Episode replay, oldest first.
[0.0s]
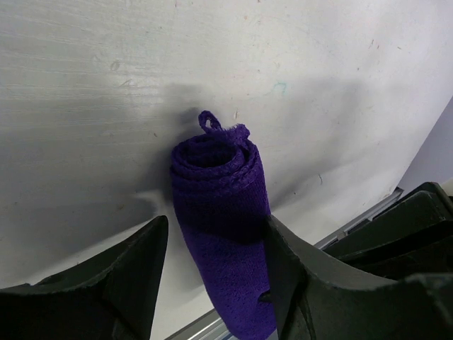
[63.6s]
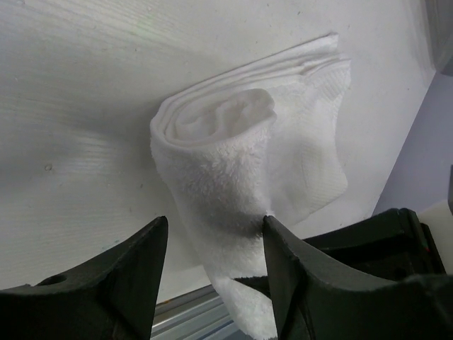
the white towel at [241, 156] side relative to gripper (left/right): right
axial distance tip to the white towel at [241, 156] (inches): 0.9
